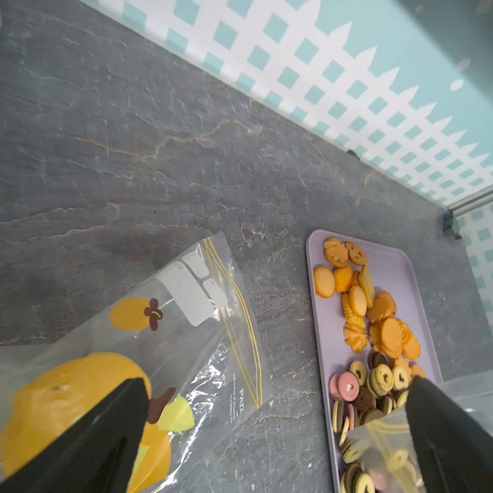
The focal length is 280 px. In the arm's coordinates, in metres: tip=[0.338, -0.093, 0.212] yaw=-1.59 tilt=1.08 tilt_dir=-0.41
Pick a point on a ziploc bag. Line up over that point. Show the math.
Ziploc bag: pixel (176, 336)
Going straight down, the gripper lands at: (166, 395)
Gap right in the image ≈ -0.002 m
Gap up in the image ≈ 0.036 m
Image right, in the arm's axes = (cos(yaw), sin(yaw)) = (cos(-1.59), sin(-1.59)) = (-0.019, -1.000)
Image up, in the arm's axes = (-sin(yaw), cos(yaw)) = (1.000, -0.019)
Move = gap right × image right + gap up × image up = -0.002 × (-0.019, -1.000) + 0.036 × (1.000, -0.019) = (0.036, 0.001) m
New position = tip + move = (0.338, -0.093) + (0.036, 0.001) = (0.374, -0.092) m
Length of the move = √(0.036² + 0.001²) = 0.036 m
Already lined up (within 0.02 m)? 0.036 ≥ 0.02, so no
